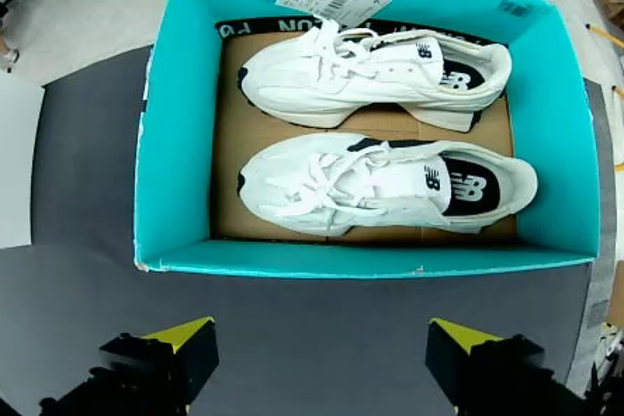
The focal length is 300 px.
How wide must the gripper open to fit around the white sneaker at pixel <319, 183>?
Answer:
7.1 centimeters
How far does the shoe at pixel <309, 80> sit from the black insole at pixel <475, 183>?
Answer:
20.3 centimeters
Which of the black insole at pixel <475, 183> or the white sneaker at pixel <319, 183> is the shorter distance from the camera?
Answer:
the white sneaker
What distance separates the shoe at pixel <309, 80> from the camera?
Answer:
26.4 centimeters
